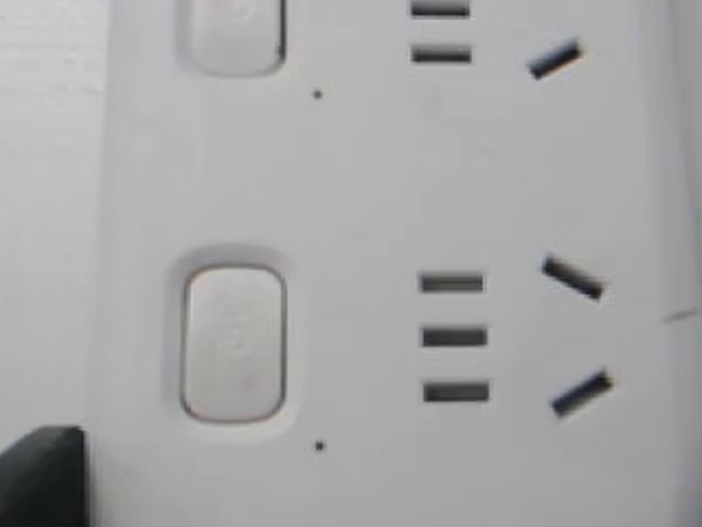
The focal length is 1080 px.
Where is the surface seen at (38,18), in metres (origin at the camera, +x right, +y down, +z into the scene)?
(-0.047, -0.037, 0.167)

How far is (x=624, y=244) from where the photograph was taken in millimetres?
128

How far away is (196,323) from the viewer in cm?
12.4

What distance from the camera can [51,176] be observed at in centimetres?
16.0

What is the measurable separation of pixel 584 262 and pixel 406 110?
0.094 feet

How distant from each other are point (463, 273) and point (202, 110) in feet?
0.124

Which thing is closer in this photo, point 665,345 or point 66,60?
point 665,345

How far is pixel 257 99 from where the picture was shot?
13.3 cm

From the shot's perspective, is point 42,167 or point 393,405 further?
point 42,167

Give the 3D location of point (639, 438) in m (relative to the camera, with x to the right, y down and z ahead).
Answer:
(0.033, 0.020, 0.121)

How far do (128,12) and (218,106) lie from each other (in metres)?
0.018

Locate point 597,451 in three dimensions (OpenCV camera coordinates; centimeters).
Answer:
(2.8, 2.1, 12.0)

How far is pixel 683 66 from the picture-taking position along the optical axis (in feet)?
0.559

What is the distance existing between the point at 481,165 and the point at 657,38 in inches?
1.19

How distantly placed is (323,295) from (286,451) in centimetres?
1.8

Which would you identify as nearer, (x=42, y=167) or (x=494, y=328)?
(x=494, y=328)

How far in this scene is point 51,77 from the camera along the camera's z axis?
0.540 feet

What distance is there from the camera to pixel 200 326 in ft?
0.407

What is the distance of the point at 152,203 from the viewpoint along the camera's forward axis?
0.129 m

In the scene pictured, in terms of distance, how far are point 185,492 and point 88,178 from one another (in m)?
0.060

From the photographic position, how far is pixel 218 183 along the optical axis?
0.130 m
